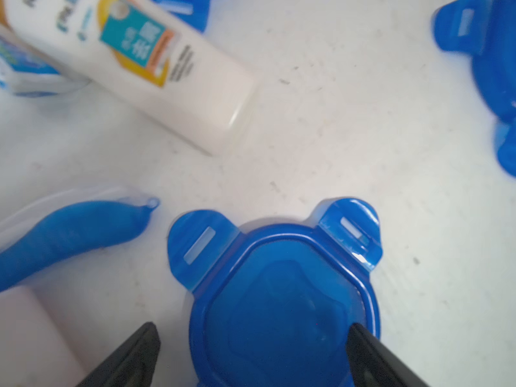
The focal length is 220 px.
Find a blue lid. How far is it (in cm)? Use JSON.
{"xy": [277, 282], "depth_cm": 9.7}
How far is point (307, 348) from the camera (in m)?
0.095
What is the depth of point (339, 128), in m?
0.109
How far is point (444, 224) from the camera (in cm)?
10.8
